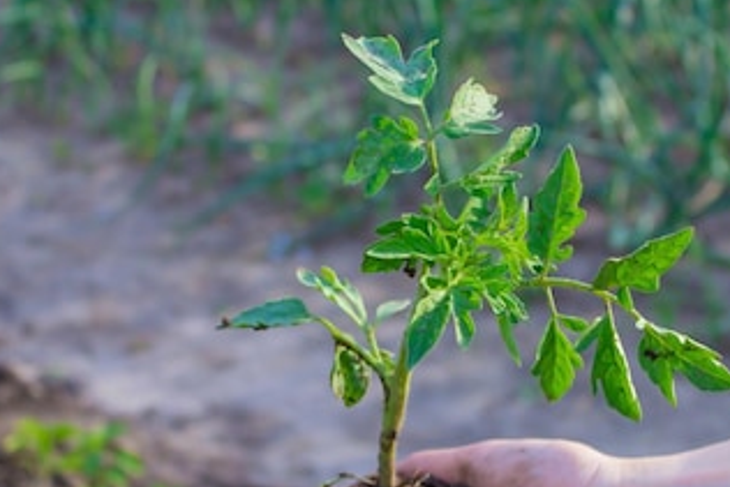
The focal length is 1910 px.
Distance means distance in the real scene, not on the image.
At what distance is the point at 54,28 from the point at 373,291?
0.93m

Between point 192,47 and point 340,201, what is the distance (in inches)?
18.0

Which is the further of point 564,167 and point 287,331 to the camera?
point 287,331

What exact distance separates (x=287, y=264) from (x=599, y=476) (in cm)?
134

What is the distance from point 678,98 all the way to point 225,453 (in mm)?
937

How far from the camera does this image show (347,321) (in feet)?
9.38

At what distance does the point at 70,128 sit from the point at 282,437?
108 centimetres

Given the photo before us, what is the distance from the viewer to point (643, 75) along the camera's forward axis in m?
3.17

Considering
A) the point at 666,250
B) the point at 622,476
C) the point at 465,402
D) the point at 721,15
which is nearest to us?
the point at 666,250

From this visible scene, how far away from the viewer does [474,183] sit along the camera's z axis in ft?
4.54

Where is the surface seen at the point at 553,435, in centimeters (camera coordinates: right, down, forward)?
(25, 26, 254)

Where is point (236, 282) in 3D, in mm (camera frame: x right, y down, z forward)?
(-196, 60, 2949)

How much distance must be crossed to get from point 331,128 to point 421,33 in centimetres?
28

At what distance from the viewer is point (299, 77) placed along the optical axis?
3.51 metres

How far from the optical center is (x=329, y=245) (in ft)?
10.0

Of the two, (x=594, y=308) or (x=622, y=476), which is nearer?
(x=622, y=476)

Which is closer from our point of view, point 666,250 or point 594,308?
point 666,250

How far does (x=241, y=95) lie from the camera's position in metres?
3.42

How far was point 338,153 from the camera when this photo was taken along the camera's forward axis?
3.14 meters

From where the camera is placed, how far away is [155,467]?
2.45 meters

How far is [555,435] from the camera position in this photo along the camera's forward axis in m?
2.53

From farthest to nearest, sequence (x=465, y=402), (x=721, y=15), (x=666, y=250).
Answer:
1. (x=721, y=15)
2. (x=465, y=402)
3. (x=666, y=250)

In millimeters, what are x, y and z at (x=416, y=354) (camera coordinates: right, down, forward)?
(36, 77, 1337)
